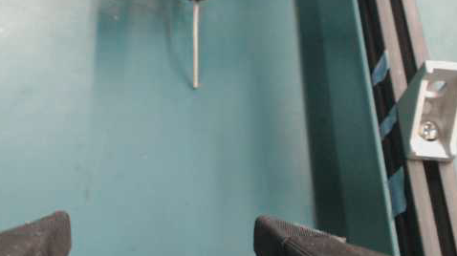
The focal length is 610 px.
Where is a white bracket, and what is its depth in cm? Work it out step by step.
Location: (435, 109)
Endpoints: (427, 160), (434, 61)
Apparent size = sqrt((434 - 427)^2 + (160 - 61)^2) = 99 px
Real size ≈ 3.8 cm
Distance from the camera = focal length * real size / apparent size = 610 * 3.8 / 99 = 23.4 cm
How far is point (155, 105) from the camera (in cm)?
29.2
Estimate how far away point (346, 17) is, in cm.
32.5
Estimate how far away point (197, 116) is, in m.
0.290
